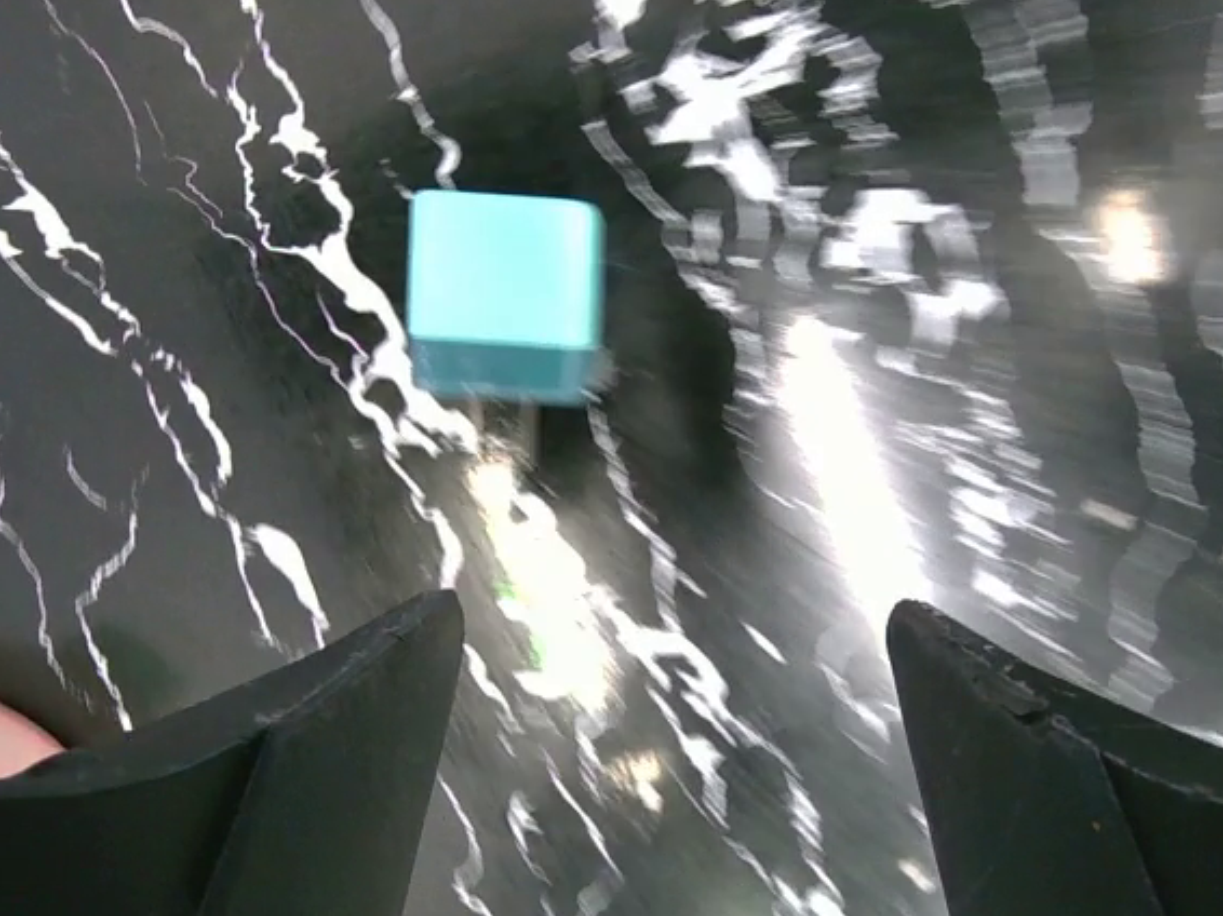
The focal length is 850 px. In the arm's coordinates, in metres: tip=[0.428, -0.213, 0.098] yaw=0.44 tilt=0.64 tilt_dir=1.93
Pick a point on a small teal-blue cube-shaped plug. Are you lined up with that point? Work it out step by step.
Small teal-blue cube-shaped plug: at (504, 268)
Spot straight below the gripper: (664, 515)
Error right in the picture ≈ -0.035 m
Error up in the picture ≈ 0.063 m
Picture right, in the arm's axes = (cos(yaw), sin(yaw)) = (cos(0.44), sin(0.44)) = (0.905, 0.426)
Picture up, in the arm's axes = (-sin(yaw), cos(yaw)) = (-0.426, 0.905)
Move = error right × picture right + error up × picture up = -0.035 × (0.905, 0.426) + 0.063 × (-0.426, 0.905) = (-0.059, 0.042) m
Goal = tip + move = (0.428, -0.213) + (-0.059, 0.042) = (0.369, -0.171) m
Length of the move = √((-0.059)² + 0.042²) = 0.072 m
Lined up (within 0.02 m)? 0.072 ≥ 0.02, so no
